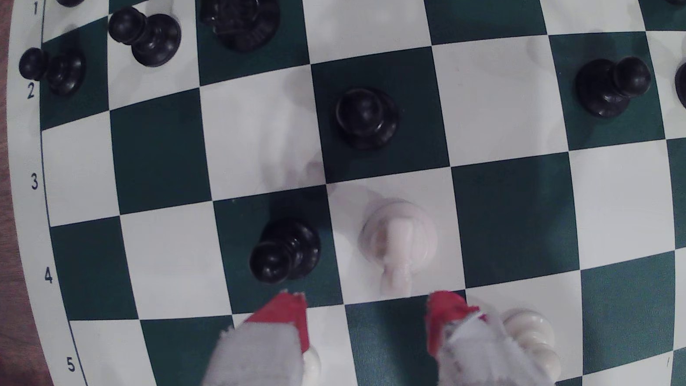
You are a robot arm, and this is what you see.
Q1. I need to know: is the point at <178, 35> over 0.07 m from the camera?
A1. yes

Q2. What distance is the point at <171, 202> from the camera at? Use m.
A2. 0.167 m

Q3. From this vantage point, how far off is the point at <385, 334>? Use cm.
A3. 16.1 cm

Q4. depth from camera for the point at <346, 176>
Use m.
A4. 0.160 m

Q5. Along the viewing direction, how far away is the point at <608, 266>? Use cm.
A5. 15.2 cm

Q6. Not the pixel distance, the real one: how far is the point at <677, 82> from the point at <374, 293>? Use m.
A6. 0.122 m

